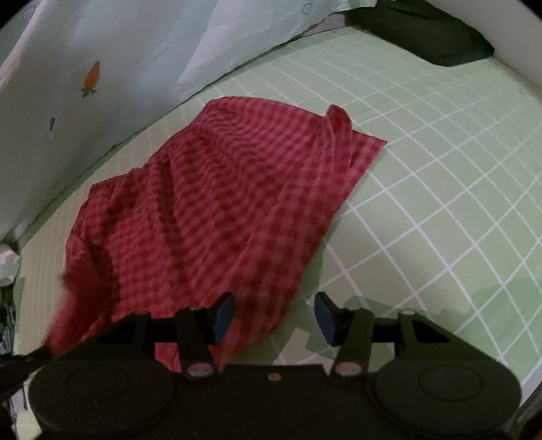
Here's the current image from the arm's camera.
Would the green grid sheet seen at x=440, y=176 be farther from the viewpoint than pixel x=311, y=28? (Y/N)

N

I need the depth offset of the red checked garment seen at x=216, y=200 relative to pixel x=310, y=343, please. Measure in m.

0.078 meters

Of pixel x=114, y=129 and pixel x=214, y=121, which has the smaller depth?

Pixel x=214, y=121

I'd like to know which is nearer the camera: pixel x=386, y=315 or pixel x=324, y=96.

Pixel x=386, y=315

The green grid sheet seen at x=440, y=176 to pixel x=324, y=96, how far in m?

0.196 meters

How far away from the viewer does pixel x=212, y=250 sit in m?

0.234 meters

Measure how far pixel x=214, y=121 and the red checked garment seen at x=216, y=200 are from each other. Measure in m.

0.139 meters

